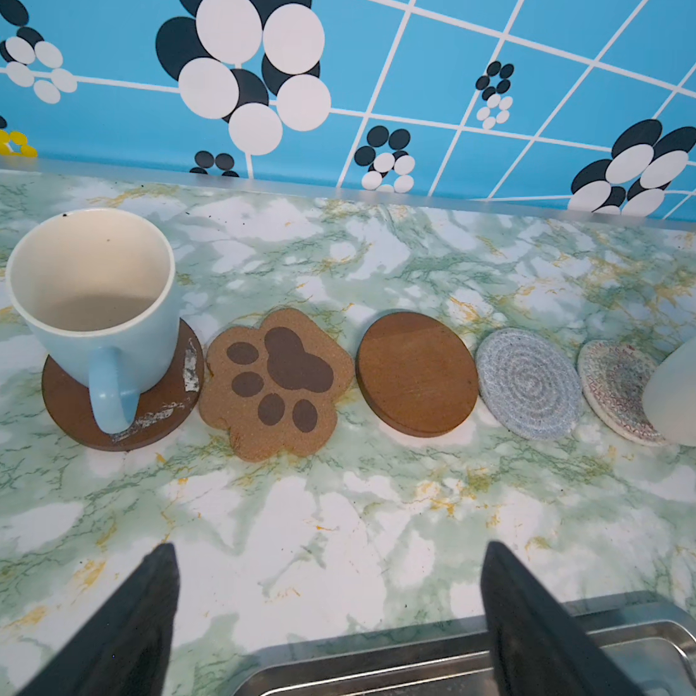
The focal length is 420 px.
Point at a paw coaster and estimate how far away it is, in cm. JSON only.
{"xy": [278, 383], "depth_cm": 34.7}
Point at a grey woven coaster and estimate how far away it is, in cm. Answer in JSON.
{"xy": [526, 372], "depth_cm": 40.0}
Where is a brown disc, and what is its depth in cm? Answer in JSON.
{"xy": [417, 375], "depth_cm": 37.1}
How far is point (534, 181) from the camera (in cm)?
55.7
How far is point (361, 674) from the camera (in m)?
0.260
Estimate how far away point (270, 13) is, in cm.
36.9
